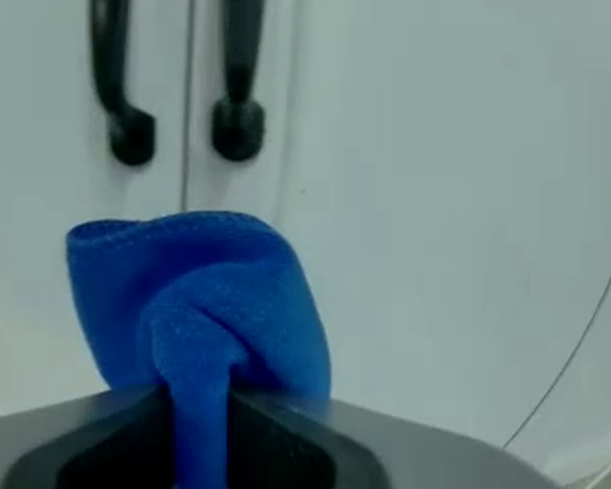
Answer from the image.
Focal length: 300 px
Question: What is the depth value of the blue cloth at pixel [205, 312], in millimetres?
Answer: Approximately 94 millimetres

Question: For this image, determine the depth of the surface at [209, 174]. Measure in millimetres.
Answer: Approximately 101 millimetres

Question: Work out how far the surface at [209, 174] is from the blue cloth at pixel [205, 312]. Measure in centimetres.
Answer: Approximately 4.9 centimetres

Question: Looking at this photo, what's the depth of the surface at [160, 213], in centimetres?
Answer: Approximately 10.3 centimetres

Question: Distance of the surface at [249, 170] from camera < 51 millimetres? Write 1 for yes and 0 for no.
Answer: 0

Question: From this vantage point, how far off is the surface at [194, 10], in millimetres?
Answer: Approximately 78 millimetres

